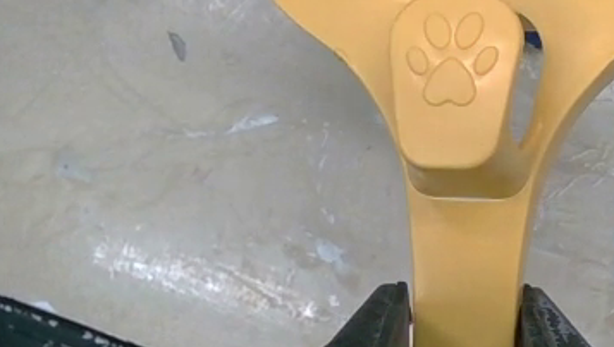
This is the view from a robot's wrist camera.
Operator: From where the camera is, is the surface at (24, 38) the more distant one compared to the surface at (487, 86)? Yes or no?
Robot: yes
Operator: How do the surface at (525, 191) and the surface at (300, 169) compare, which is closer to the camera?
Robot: the surface at (525, 191)
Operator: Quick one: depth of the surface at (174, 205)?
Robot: 37.0 cm
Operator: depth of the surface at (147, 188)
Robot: 37.4 cm
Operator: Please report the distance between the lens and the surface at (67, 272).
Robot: 38.6 cm
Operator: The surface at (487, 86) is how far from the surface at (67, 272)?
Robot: 31.8 cm
